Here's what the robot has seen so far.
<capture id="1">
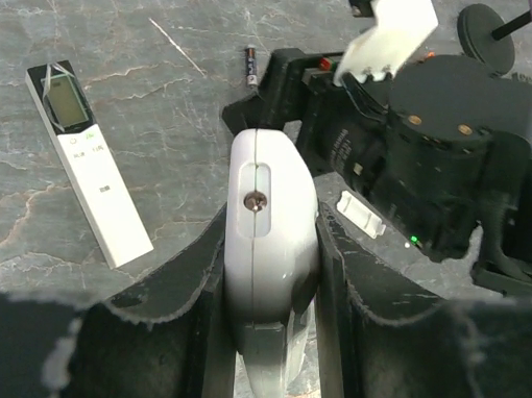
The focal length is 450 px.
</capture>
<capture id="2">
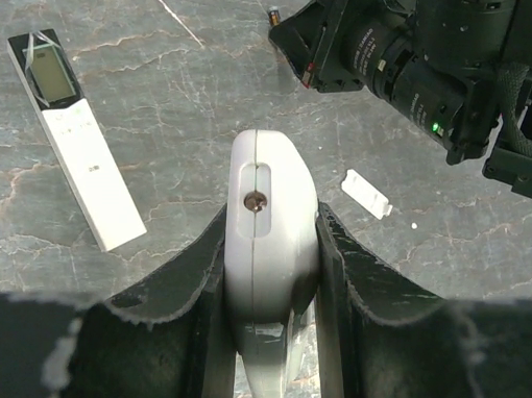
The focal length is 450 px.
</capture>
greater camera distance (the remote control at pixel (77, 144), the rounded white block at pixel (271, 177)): remote control
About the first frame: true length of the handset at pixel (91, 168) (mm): 149
